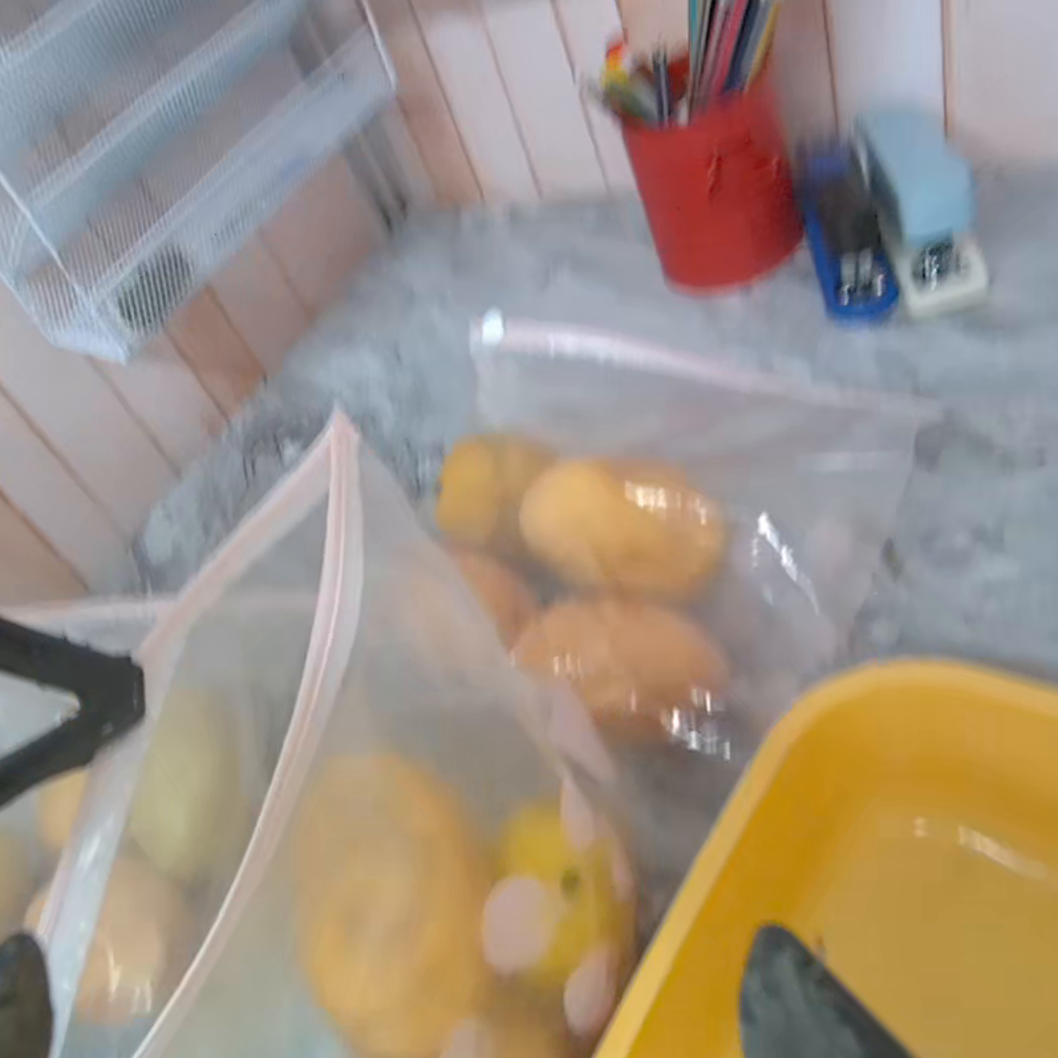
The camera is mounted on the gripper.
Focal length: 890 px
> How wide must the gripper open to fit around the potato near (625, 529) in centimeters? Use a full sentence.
From the image, the width of the potato near (625, 529) is estimated at 5.9 cm.
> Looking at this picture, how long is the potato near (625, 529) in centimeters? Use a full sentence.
The maximum extent of the potato near (625, 529) is roughly 9.1 cm.
